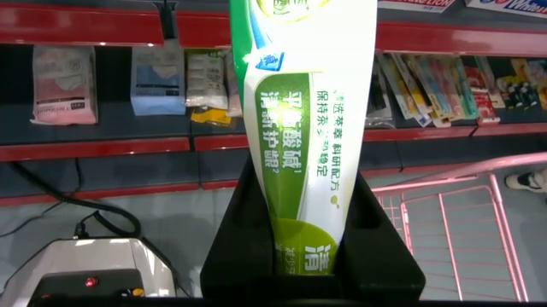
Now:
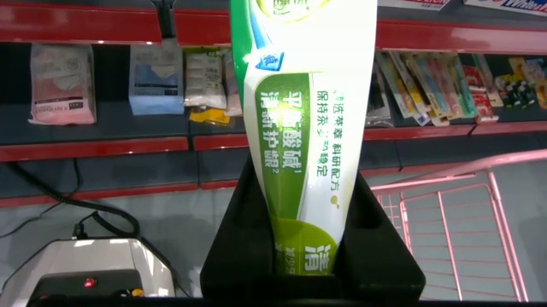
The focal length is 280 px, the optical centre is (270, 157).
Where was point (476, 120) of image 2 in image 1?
[478, 122]
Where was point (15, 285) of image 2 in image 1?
[17, 284]
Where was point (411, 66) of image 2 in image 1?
[413, 67]
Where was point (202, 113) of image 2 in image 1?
[204, 114]
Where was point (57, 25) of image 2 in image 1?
[60, 27]
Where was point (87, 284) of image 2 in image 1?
[88, 283]
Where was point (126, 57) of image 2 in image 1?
[128, 58]
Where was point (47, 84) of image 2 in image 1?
[49, 85]
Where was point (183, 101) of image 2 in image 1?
[184, 101]
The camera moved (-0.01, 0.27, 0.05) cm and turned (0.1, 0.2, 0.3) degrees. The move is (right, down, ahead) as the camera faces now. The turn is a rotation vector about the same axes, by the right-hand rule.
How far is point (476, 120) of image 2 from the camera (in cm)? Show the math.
Same point in image 1: (478, 122)
Lens distortion: small
Without the rotation = (478, 122) rotated by (-0.1, -0.2, -0.3) degrees = (476, 122)
Parallax in y = 122 - 120 = 2 px, too small to triangulate
Depth by eye ≈ 85.8 cm
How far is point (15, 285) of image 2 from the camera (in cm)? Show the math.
Same point in image 1: (17, 284)
Lens distortion: small
Without the rotation = (17, 284) rotated by (-0.1, -0.2, -0.3) degrees = (16, 286)
Parallax in x = 16 - 15 = 1 px, too small to triangulate
Depth by eye ≈ 84.0 cm
